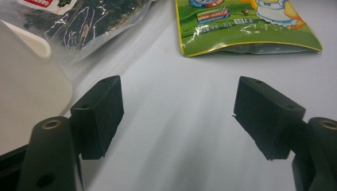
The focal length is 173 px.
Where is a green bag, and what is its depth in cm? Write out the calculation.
Location: (246, 27)
Opposite edges: (178, 28), (305, 23)
Apparent size = sqrt((305 - 178)^2 + (28 - 23)^2) = 127 px
True size ≈ 13.8 cm
Depth = focal length * true size / apparent size = 173 * 13.8 / 127 = 18.8 cm
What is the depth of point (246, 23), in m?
0.178
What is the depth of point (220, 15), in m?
0.189
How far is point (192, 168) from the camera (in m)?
0.125
